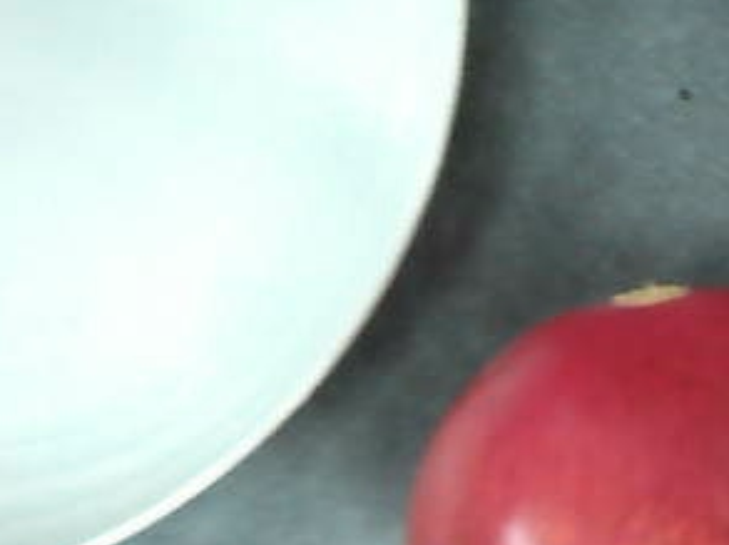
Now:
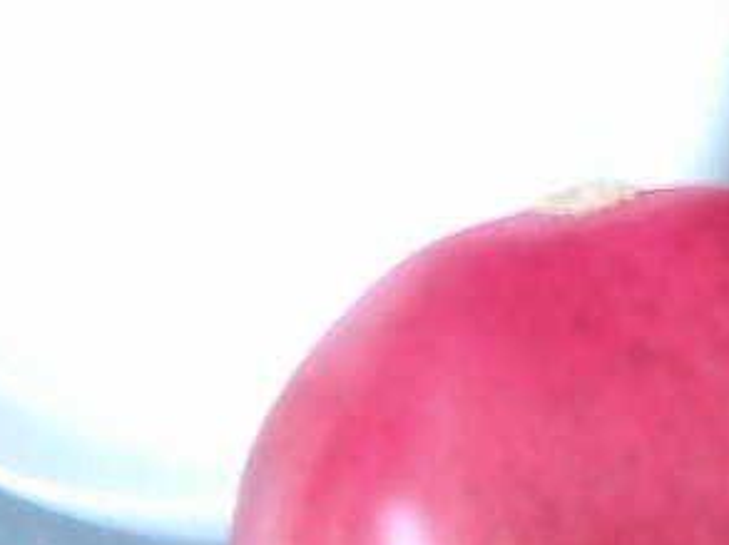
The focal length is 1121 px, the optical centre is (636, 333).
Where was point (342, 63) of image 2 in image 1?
[107, 131]
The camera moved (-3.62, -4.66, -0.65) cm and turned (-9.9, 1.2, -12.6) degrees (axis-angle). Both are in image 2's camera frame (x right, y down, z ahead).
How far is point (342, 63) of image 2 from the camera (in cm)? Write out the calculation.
Match in image 1: (107, 131)
Lens distortion: small
Corrected for the turn = (107, 131) rotated by (9.9, -1.2, 12.6) degrees = (130, -203)
Disparity in y = -203 - 63 = -266 px
Pixels from centre = -203 - 333 = -536 px
Depth = (focal length * move down - pixels from centre * move ahead) / disparity = (1121 * (-4.66) - (-536) * (-0.65)) / (-266) = (-5223.86 - 348.4) / (-266) = -5572.26 / (-266) = 20.9 cm
